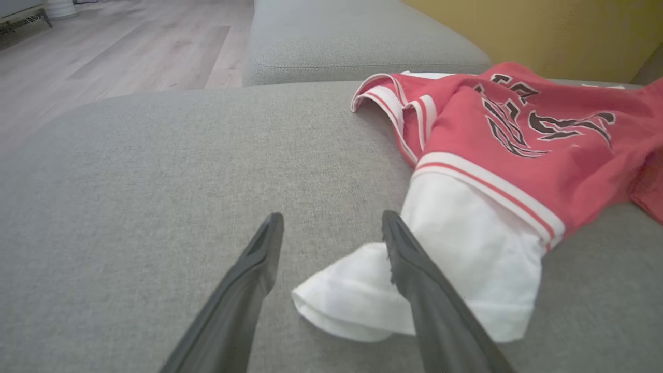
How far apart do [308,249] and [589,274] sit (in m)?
0.168

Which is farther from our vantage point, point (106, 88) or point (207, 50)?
point (207, 50)

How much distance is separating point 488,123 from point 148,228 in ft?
0.789

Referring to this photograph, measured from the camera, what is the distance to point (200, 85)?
45.25 inches

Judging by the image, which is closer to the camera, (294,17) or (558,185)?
(558,185)

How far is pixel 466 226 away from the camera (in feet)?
0.377

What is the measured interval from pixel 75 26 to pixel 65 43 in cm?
51.9

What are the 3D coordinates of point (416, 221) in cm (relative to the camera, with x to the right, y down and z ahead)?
(3.9, 1.1, 11.5)

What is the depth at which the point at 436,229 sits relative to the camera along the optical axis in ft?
0.371

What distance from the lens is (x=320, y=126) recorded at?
0.239 meters

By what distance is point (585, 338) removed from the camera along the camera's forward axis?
12.3 cm

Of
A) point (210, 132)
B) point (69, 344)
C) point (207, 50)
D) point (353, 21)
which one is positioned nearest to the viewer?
point (69, 344)

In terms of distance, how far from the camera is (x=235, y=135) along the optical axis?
22.8 cm

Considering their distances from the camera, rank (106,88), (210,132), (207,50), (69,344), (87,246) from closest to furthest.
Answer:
(69,344), (87,246), (210,132), (106,88), (207,50)

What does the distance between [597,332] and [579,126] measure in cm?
17.9

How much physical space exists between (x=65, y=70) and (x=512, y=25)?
198.7 cm

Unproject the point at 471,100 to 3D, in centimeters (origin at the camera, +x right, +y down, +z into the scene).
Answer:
(10.2, -7.2, 18.4)

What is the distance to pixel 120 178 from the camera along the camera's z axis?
0.189 m

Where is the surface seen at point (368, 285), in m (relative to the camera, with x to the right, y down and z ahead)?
(0.016, 0.039, 0.112)

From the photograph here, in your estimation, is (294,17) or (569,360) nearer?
(569,360)

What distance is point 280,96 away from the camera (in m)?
0.297

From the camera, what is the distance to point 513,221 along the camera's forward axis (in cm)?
11.8

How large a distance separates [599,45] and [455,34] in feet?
0.984
